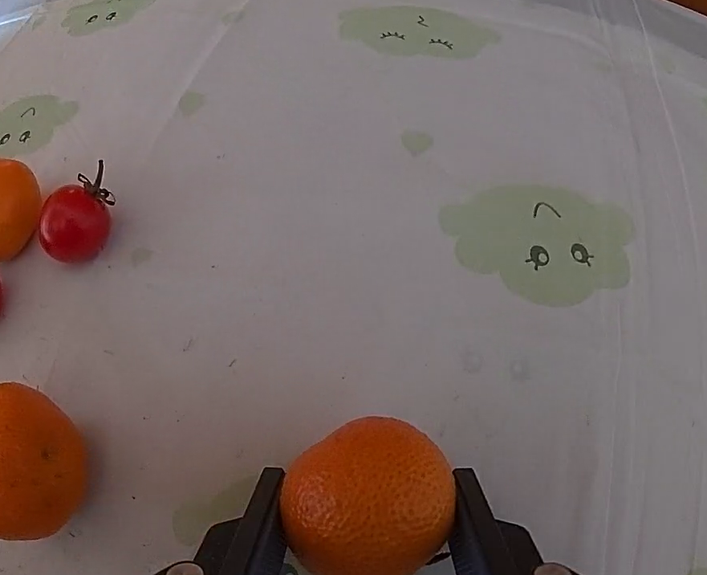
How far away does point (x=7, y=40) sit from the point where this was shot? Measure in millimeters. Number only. 237
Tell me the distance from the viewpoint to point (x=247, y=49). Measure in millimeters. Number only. 202
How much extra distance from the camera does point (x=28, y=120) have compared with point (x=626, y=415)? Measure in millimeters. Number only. 69
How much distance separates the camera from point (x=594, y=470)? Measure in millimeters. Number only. 119
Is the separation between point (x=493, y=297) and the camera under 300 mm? Yes.
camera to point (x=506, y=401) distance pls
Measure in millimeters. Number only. 129
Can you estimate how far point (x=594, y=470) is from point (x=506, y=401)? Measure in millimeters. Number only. 33
